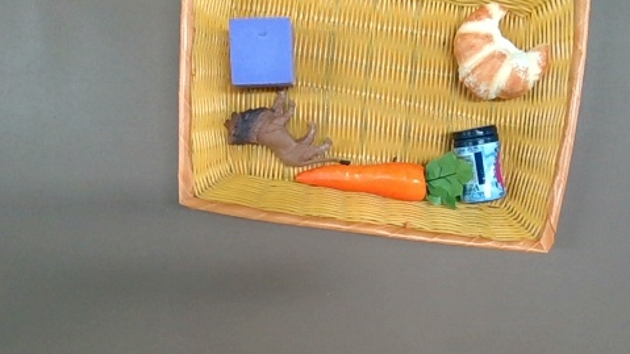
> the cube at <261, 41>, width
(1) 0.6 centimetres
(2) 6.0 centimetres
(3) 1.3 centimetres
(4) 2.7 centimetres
2
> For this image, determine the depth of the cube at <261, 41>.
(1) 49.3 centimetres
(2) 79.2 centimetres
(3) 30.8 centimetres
1
